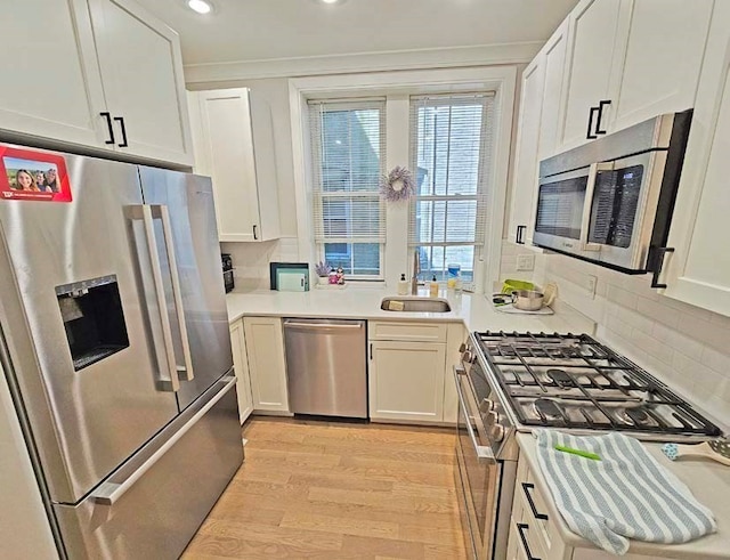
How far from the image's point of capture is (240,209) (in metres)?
2.53

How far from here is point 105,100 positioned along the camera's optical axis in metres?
1.29

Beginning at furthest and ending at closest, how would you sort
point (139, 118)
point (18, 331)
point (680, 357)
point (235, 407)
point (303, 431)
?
1. point (303, 431)
2. point (235, 407)
3. point (139, 118)
4. point (680, 357)
5. point (18, 331)

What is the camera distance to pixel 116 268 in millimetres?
1193

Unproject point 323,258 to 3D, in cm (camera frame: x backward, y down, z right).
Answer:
(-309, -20, -38)

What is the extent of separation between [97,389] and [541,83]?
8.02 feet

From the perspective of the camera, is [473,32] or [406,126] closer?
[473,32]

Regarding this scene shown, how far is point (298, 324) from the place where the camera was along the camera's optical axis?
7.66 ft

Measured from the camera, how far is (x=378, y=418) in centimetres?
248

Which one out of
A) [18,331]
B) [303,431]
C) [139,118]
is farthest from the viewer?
[303,431]

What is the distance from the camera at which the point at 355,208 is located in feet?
9.65

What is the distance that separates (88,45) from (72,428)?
1.30 m

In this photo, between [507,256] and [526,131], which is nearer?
[526,131]

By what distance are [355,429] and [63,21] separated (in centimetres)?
254

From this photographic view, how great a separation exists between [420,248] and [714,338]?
79.1 inches

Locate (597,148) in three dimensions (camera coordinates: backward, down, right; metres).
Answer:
(-1.19, -0.46, 0.81)

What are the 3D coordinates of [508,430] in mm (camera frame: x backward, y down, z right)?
(-1071, 472, 449)

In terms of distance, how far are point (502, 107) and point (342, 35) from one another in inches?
46.9

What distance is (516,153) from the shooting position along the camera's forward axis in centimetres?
240

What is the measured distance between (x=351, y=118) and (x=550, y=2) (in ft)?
4.80

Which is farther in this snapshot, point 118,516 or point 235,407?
point 235,407

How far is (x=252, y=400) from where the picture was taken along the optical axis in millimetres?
2512

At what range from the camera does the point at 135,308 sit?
4.17 ft
